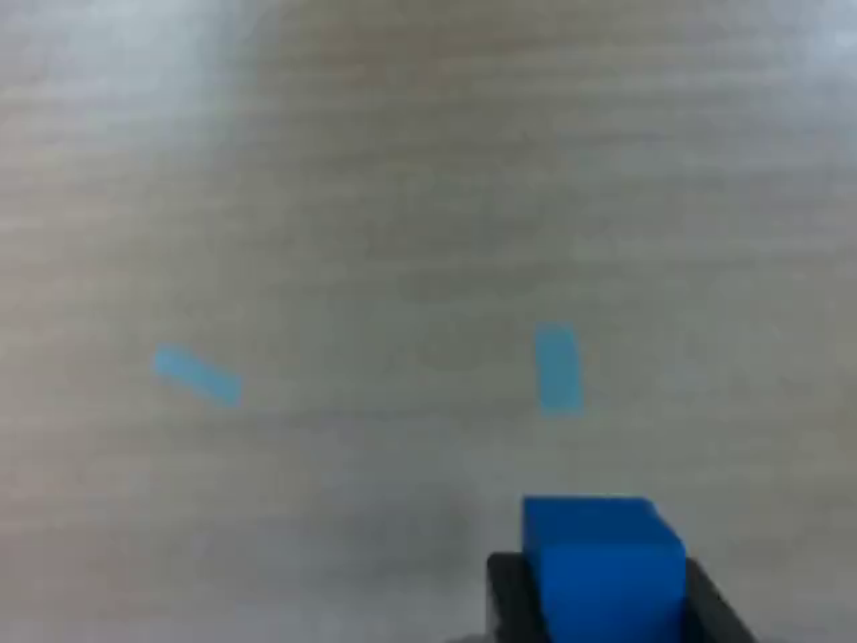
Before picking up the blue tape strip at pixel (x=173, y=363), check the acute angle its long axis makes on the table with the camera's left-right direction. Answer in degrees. approx. 28 deg
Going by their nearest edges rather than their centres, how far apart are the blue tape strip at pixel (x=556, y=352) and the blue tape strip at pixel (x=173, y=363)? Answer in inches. approx. 3.0 inches
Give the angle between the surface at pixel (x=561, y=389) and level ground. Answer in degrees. approx. 0 deg
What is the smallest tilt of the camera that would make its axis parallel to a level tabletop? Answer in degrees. approx. 75 deg
